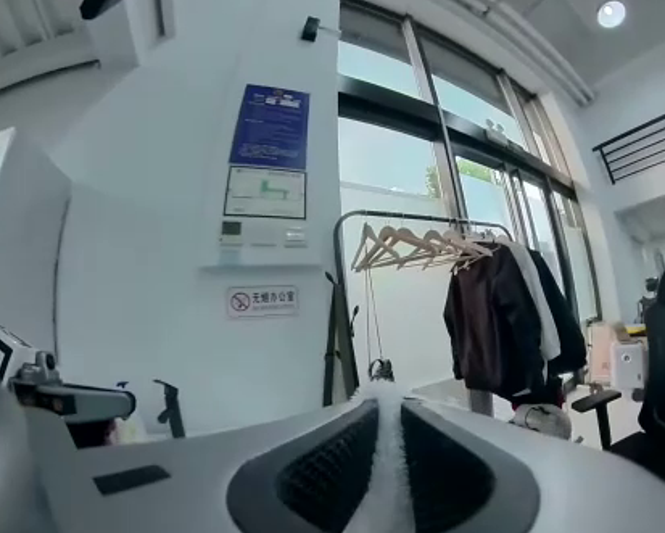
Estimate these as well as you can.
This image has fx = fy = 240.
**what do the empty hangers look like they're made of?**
They look like they're made of light-coloured wood.

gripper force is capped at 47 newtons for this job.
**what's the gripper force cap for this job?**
The gripper force is capped at 47 newtons.

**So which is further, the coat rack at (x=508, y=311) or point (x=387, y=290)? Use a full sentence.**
Checking the coat rack at (x=508, y=311) against point (x=387, y=290), the farther from the camera turns out to be point (x=387, y=290).

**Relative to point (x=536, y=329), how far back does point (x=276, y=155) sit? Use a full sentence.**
Along the optical axis, point (x=276, y=155) is offset behind point (x=536, y=329) by 25.4 cm.

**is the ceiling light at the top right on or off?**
switched on

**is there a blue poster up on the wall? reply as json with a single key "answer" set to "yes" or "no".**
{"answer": "yes"}

